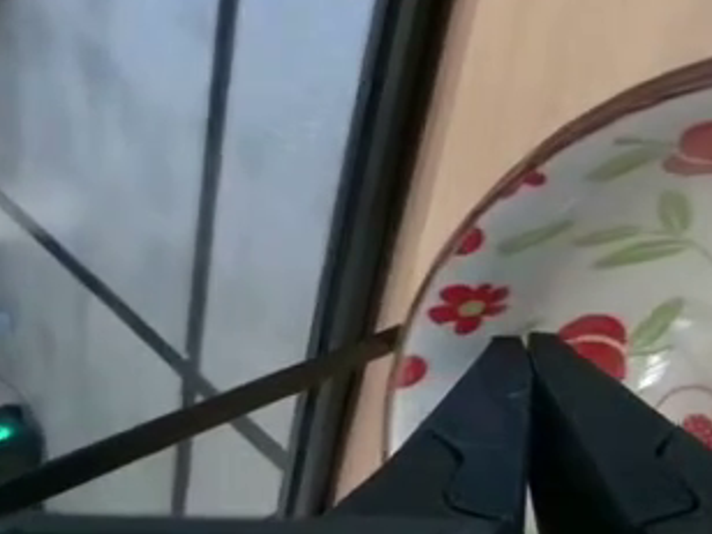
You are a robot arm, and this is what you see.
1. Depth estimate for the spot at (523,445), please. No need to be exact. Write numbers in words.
seven centimetres
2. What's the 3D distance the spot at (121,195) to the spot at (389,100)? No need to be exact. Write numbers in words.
one hundred eighty-one centimetres
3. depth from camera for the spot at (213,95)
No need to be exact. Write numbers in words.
one hundred sixty-three centimetres
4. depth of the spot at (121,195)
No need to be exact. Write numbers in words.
one hundred ninety-eight centimetres
